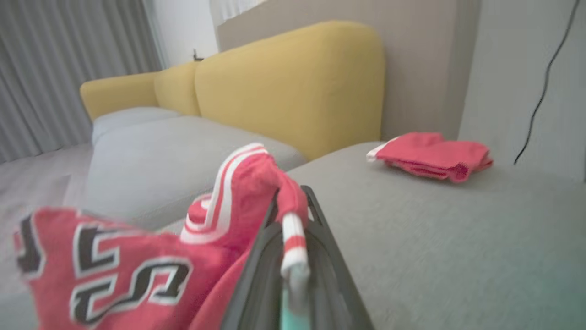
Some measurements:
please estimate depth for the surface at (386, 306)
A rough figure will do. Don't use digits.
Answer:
Seventeen centimetres
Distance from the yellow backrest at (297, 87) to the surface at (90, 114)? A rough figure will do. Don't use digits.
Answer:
Two hundred thirty-nine centimetres
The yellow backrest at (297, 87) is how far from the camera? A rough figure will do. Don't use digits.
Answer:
Sixty-eight centimetres
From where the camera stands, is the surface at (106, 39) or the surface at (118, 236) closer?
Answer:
The surface at (118, 236)
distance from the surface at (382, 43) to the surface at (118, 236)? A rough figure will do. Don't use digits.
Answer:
Eighty-seven centimetres
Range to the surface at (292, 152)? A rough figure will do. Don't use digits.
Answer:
Sixty-five centimetres
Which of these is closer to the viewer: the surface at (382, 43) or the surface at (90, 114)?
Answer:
The surface at (382, 43)
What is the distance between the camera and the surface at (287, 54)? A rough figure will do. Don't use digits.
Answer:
Sixty-nine centimetres
